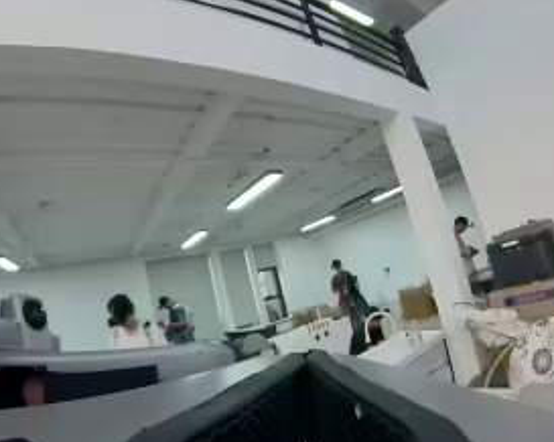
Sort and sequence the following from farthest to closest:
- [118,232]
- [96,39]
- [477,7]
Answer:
[118,232] > [477,7] > [96,39]

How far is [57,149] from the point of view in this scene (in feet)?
7.085

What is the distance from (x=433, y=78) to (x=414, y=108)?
2.524 feet

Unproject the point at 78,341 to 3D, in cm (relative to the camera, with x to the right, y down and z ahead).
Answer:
(-356.4, 216.5, 484.6)

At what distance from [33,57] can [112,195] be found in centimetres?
242.7

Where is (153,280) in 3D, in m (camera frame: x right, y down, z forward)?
(-2.366, 1.149, 5.649)

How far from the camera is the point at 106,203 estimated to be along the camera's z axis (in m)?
3.468

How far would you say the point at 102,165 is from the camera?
262.2 cm

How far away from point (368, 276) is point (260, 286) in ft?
7.125

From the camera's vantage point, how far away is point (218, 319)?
233.46 inches

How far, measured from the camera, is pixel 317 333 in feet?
15.369

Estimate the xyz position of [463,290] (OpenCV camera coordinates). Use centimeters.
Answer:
(143.6, 55.8, 210.5)

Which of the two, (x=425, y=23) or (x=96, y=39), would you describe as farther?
(x=425, y=23)

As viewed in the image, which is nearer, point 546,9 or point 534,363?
point 534,363

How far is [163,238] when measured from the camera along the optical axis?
212.00 inches

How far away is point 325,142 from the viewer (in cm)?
330.7

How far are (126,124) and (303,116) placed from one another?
1.482m

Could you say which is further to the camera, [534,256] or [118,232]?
[118,232]

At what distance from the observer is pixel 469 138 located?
2.690m

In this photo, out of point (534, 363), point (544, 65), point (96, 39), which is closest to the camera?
point (534, 363)

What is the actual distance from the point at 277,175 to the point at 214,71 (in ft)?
5.468

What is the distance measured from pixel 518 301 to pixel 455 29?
280.5cm

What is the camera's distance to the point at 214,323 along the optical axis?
587.4cm
